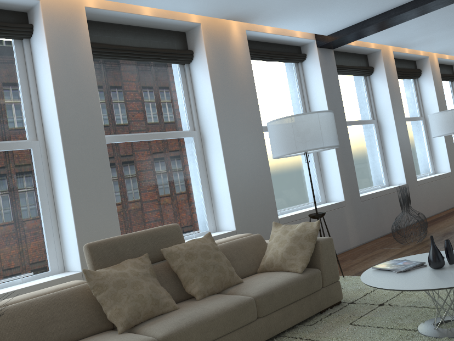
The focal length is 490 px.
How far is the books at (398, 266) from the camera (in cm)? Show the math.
Edges: (378, 269), (424, 261)
Real size ≈ 32.5 cm
Apparent size = sqrt((424 - 378)^2 + (269 - 261)^2) = 47 px
Distance = focal length * real size / apparent size = 490 * 32.5 / 47 = 338.8 cm
